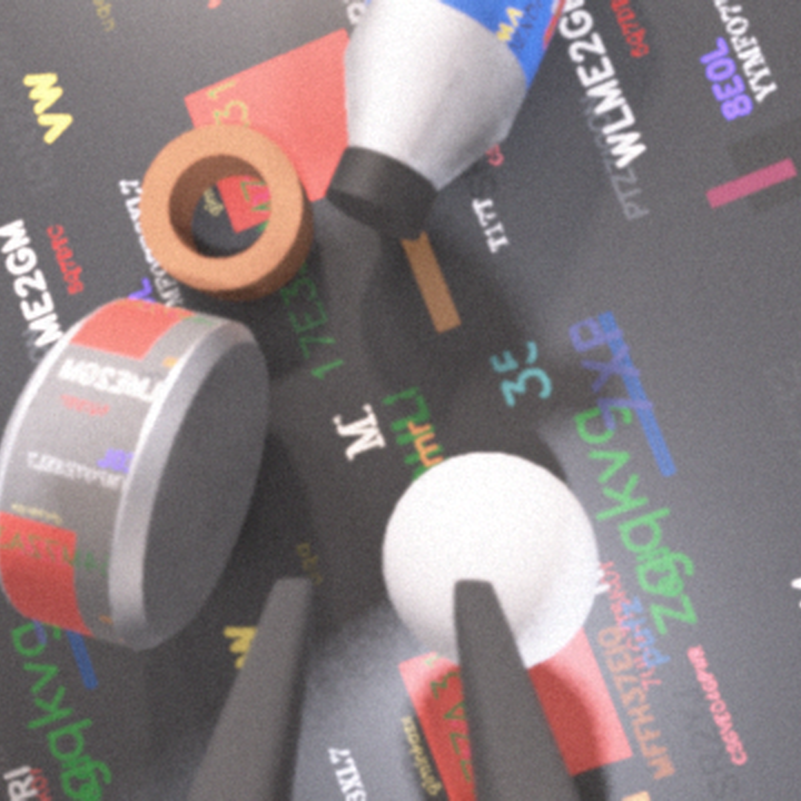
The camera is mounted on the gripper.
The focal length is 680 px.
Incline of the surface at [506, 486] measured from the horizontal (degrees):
51
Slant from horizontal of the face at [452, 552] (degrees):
24
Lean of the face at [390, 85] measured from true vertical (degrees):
59
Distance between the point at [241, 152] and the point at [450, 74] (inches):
2.7
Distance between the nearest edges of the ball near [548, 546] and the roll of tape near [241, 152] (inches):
3.0
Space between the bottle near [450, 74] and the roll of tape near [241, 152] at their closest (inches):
0.3
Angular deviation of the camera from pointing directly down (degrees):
4
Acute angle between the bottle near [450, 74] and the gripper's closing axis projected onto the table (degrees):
66
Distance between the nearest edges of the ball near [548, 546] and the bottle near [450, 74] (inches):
2.5
